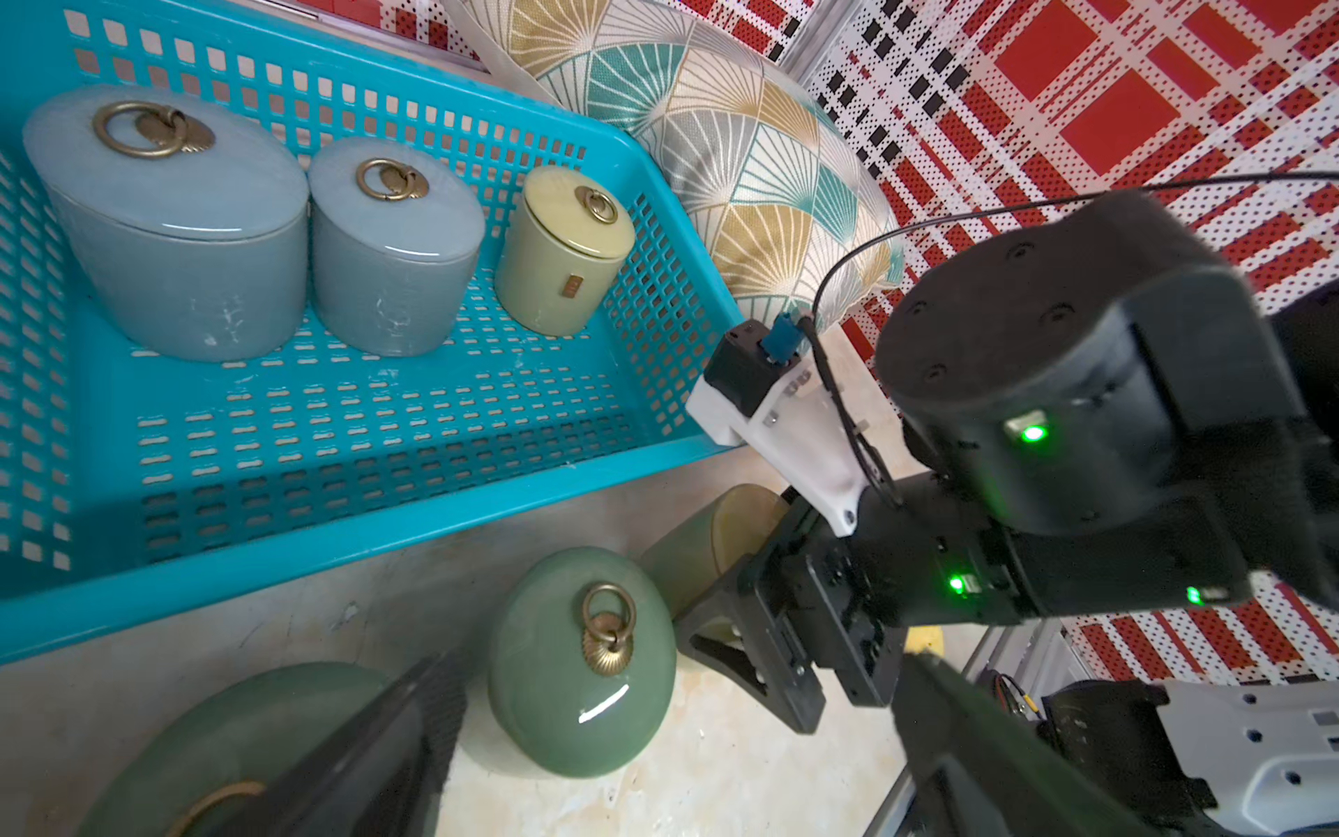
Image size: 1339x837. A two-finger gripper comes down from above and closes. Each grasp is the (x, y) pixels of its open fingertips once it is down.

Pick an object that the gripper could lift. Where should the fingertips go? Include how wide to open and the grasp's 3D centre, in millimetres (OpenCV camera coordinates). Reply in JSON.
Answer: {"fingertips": [[569, 220], [619, 203]], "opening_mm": 56, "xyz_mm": [-54, -128, 319]}

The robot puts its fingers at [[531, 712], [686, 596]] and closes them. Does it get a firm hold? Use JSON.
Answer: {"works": false, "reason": "finger_hits_object"}

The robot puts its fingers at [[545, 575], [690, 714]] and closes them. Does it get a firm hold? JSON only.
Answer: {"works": false, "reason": "finger_hits_object"}

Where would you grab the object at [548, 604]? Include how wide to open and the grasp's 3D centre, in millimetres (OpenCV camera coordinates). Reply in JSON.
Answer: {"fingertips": [[543, 552], [619, 776]], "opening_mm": 90, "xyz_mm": [-41, 98, 202]}

